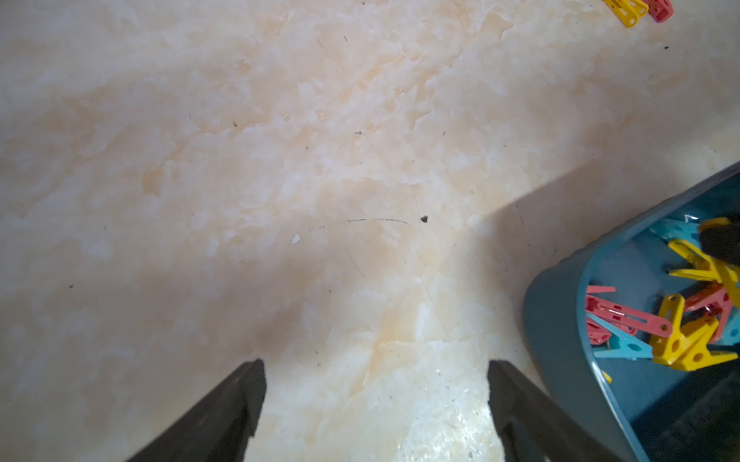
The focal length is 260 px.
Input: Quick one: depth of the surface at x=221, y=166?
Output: 193 mm.
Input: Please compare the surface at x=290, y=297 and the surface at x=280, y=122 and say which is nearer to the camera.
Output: The surface at x=290, y=297 is nearer.
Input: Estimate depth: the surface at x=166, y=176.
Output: The depth is 185 mm.
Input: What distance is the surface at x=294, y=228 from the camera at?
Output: Somewhere near 189 mm.
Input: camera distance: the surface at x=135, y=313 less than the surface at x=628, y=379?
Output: yes
